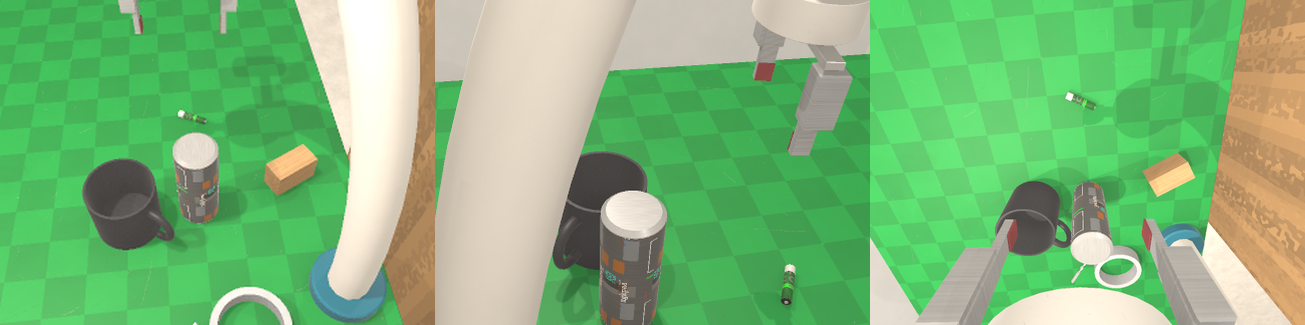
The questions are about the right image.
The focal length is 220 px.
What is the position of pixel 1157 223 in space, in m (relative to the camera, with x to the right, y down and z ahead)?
(0.135, 0.118, 0.427)

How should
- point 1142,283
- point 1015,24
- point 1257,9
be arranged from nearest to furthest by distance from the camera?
1. point 1015,24
2. point 1142,283
3. point 1257,9

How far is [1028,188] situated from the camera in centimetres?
35.8

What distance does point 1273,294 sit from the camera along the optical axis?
64.6 centimetres

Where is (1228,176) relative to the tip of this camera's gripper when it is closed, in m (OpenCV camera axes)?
(0.521, 0.008, 0.656)

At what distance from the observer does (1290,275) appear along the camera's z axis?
58.4cm

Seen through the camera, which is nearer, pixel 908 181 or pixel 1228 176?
pixel 908 181

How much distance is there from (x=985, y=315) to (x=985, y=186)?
353 mm

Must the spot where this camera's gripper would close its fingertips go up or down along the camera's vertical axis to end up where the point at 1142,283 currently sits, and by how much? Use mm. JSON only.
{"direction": "down", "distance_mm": 227}

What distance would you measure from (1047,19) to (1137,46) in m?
0.124

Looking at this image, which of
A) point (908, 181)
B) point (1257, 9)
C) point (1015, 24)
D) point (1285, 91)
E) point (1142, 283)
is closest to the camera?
point (1015, 24)

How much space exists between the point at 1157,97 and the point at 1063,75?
5.57 inches

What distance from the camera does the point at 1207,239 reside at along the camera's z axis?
5.069ft

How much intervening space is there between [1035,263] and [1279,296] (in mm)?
694

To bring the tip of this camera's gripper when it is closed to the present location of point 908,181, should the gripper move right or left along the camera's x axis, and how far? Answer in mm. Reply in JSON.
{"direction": "left", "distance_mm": 298}

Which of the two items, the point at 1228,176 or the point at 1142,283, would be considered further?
the point at 1228,176

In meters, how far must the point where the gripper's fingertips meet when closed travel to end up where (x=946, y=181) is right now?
0.323

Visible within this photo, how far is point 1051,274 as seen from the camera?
0.473 metres

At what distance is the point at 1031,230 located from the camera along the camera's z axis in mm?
392

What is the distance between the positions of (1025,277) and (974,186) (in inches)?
9.14

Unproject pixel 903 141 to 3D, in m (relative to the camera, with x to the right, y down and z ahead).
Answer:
(-0.287, -0.033, 0.346)

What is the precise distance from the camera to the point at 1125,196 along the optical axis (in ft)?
1.309

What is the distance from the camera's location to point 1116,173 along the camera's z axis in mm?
380

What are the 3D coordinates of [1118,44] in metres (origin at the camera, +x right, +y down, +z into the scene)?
(0.043, -0.161, 0.301)

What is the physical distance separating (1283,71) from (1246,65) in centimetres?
14.3

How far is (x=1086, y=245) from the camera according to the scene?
0.879ft
